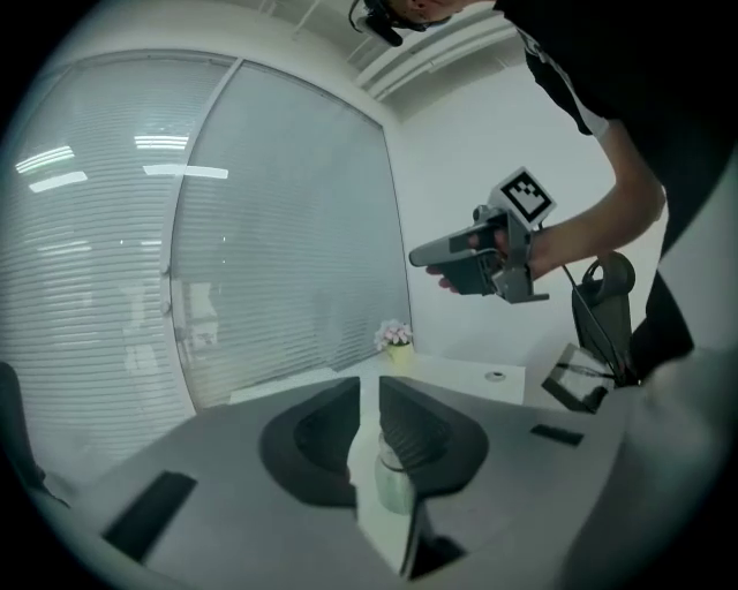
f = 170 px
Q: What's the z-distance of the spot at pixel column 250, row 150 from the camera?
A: I'd say 454 millimeters.
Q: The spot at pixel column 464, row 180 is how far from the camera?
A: Close to 808 millimeters.
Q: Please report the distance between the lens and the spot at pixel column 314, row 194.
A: Approximately 638 millimeters.
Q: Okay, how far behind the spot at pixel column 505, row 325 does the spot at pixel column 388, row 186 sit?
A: By about 300 millimeters.
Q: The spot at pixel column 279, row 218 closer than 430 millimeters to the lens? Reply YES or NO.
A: NO
